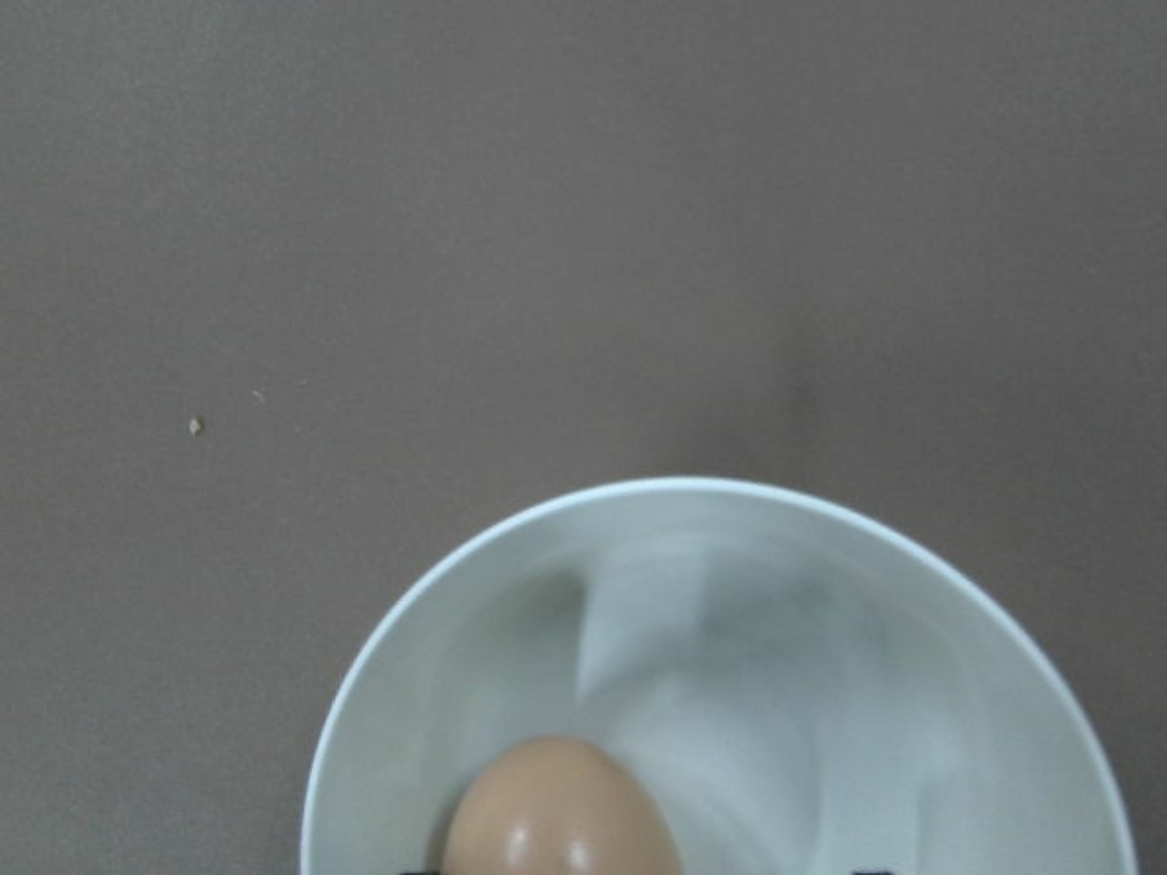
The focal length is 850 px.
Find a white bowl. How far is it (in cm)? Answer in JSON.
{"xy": [766, 658], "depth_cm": 16.5}
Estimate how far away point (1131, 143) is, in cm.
16.2
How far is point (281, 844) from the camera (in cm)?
18.6
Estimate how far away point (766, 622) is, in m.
0.16
